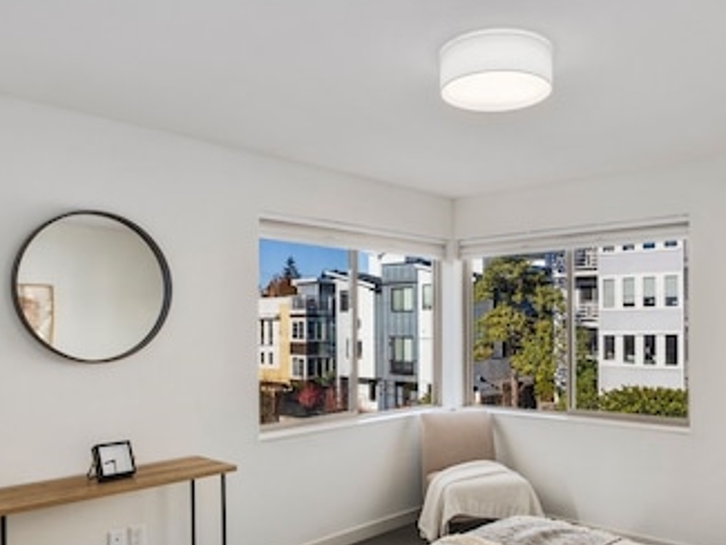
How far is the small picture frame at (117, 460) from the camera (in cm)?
302.1
